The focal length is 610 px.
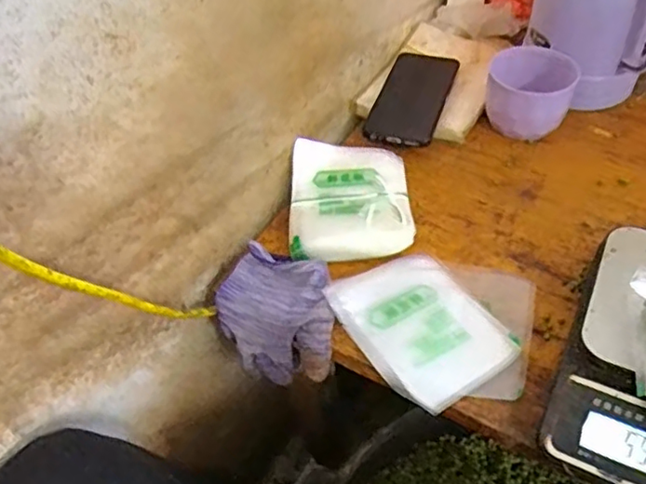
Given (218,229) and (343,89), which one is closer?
(218,229)

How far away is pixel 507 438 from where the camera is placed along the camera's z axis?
0.452 metres

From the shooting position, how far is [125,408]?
53.4 cm

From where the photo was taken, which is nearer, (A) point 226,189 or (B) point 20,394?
(B) point 20,394

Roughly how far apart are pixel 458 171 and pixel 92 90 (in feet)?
1.317

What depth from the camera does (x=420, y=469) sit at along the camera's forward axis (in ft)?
1.926

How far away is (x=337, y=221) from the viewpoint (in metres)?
0.589

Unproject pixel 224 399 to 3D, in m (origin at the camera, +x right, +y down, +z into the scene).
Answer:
(-0.106, 0.171, 0.662)

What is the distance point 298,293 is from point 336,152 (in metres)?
0.175

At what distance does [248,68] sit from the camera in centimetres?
51.1

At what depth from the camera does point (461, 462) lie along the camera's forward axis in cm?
59.7

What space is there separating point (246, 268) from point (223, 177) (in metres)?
0.085

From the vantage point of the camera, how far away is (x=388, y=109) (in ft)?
2.304

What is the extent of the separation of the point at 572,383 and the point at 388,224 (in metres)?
0.212

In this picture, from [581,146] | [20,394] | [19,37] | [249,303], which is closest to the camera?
[19,37]

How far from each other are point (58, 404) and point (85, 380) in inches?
1.03

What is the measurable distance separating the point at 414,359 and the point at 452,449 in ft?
0.554

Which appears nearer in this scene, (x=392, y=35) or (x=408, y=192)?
(x=408, y=192)

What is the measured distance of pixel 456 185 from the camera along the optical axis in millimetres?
640

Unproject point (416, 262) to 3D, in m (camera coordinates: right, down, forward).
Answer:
(0.087, 0.019, 0.568)

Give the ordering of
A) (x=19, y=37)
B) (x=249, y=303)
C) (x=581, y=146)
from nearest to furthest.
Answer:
(x=19, y=37) < (x=249, y=303) < (x=581, y=146)

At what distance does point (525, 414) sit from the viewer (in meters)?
0.461

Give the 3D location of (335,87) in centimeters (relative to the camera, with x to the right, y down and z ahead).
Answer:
(1.4, -17.3, 68.4)
